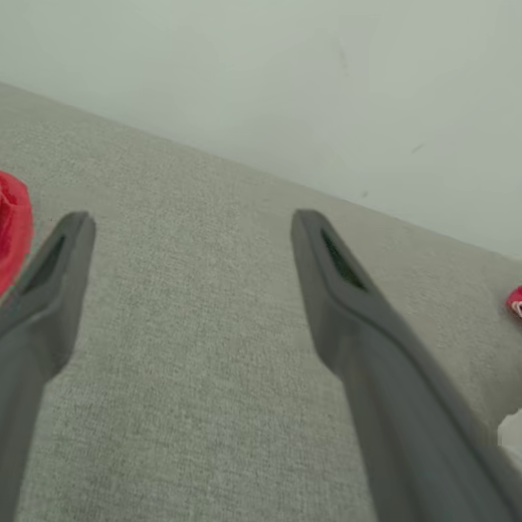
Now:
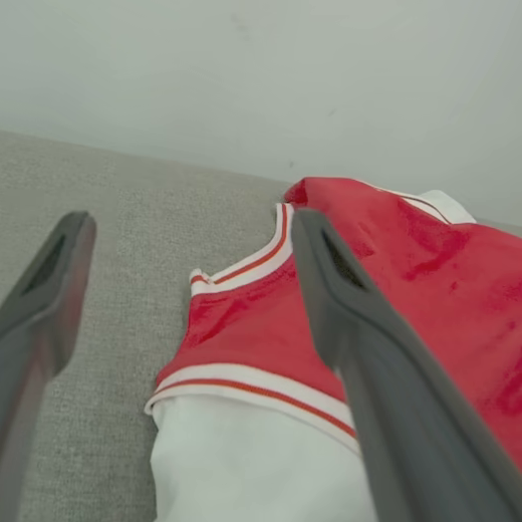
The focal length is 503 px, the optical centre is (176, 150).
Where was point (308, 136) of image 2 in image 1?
[391, 169]
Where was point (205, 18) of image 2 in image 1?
[306, 38]
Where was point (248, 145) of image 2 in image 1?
[328, 169]
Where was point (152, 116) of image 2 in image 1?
[237, 127]
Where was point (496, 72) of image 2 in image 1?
out of view
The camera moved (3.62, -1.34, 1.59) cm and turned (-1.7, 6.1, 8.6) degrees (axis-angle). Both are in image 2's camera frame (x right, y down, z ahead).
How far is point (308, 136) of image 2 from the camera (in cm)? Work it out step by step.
Match in image 1: (391, 169)
Lens distortion: small
Without the rotation = (391, 169) rotated by (1.7, -6.1, -8.6) degrees = (330, 126)
Disparity in x = 330 - 308 = 22 px
Pixels from centre = 330 - 176 = 154 px
Depth = (focal length × move right - pixels from centre × move ahead) / disparity = (503 × 3.62 - 154 × 1.59) / 22 = (1820.86 - 244.86) / 22 = 1576 / 22 = 71.6 cm
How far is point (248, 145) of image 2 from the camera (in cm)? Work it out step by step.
Match in image 1: (328, 169)
Lens distortion: small
Without the rotation = (328, 169) rotated by (1.7, -6.1, -8.6) degrees = (271, 135)
Disparity in x = 271 - 248 = 23 px
Pixels from centre = 271 - 176 = 95 px
Depth = (focal length × move right - pixels from centre × move ahead) / disparity = (503 × 3.62 - 95 × 1.59) / 23 = (1820.86 - 151.05) / 23 = 1669.81 / 23 = 72.6 cm
